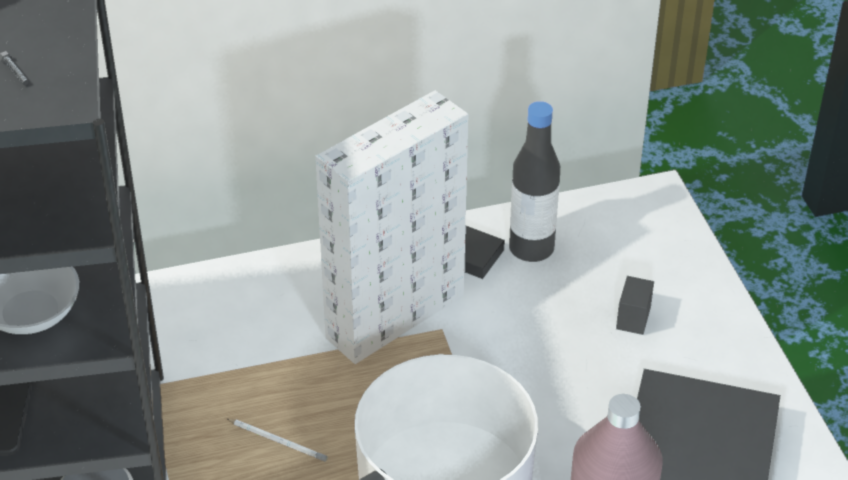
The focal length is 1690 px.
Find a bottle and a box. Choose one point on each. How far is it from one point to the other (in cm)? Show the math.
Bottle: pixel (535, 189), depth ≈ 210.8 cm
Box: pixel (393, 224), depth ≈ 196.0 cm
Offset in the image plane ≈ 18.0 cm
Depth offset = 210.8 − 196.0 = 14.8 cm
Straight-line distance = √(offset in the image plane² + depth offset²) = √(18.0² + 14.8²) = 23.3 cm
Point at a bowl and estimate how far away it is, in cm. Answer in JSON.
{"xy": [36, 299], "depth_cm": 170.0}
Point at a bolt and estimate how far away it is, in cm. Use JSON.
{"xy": [13, 67], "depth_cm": 148.7}
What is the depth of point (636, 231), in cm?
223.7
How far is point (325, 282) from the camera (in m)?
2.021
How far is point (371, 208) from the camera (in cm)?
191.4
